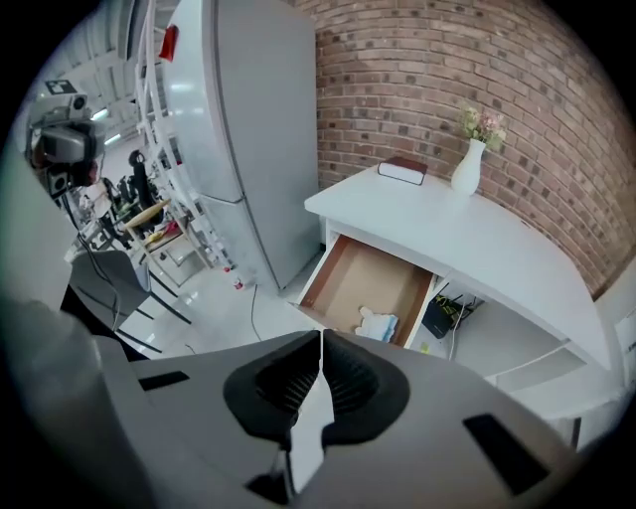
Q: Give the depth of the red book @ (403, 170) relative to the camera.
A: about 0.461 m
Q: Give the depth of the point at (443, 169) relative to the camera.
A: about 0.568 m
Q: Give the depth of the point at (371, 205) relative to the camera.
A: about 0.356 m
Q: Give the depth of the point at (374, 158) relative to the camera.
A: about 0.736 m
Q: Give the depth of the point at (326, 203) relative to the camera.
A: about 0.357 m
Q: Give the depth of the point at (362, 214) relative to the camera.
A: about 0.326 m
